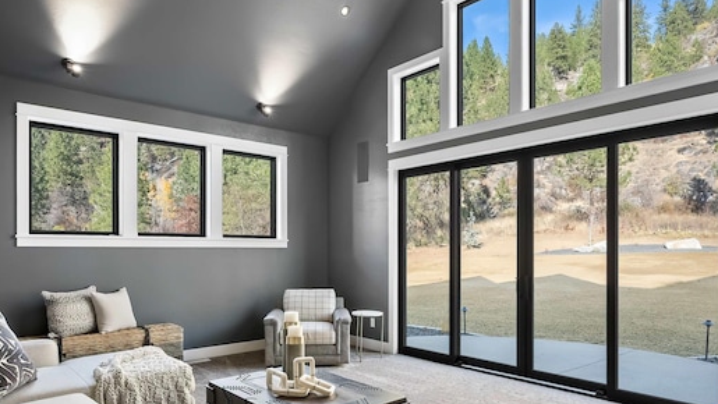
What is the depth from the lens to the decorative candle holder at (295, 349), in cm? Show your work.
Edge pixels: (294, 325), (292, 379)
True size across the view ≈ 32.9 cm
Size in pixels = √((294 − 292)² + (379 − 325)²) = 54 px
Focal length ≈ 480 px
Distance = focal length × true size / size in pixels = 480 × 32.9 / 54 = 292.4 cm
